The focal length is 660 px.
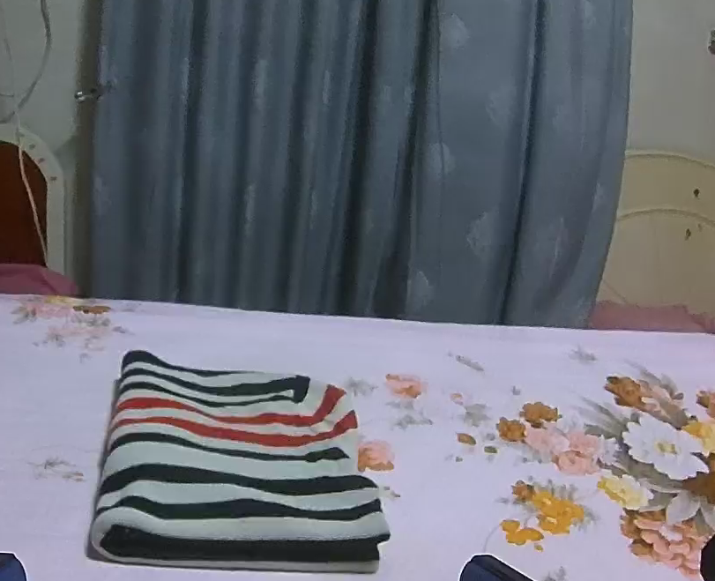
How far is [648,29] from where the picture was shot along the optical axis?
6.441ft

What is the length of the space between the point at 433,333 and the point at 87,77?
1.366m

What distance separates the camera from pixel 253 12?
1.715m

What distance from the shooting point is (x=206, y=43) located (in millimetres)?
1696

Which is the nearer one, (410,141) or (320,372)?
(320,372)

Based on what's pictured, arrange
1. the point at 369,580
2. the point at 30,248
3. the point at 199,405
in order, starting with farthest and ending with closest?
the point at 30,248 → the point at 199,405 → the point at 369,580

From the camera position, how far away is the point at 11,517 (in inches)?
15.27

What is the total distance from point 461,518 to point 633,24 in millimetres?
2021

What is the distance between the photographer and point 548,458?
591mm

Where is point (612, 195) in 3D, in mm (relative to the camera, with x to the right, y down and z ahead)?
(795, -315, 1928)

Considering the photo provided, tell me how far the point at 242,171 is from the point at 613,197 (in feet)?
3.683

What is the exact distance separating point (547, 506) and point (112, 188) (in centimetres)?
157.5

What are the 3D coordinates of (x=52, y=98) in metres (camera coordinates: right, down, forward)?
(-0.842, -0.584, 1.690)

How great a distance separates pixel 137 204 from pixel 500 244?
3.447 ft

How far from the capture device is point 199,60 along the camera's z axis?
5.629 feet

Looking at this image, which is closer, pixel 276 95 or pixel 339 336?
pixel 339 336

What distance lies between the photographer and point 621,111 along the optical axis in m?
1.889

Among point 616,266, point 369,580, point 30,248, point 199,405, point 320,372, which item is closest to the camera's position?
point 369,580

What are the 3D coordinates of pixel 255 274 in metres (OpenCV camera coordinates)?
(-0.299, -0.048, 1.923)

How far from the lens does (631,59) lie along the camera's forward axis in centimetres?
186.3

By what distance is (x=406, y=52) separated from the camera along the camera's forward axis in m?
1.792

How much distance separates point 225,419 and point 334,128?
146.0 cm

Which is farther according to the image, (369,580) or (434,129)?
(434,129)
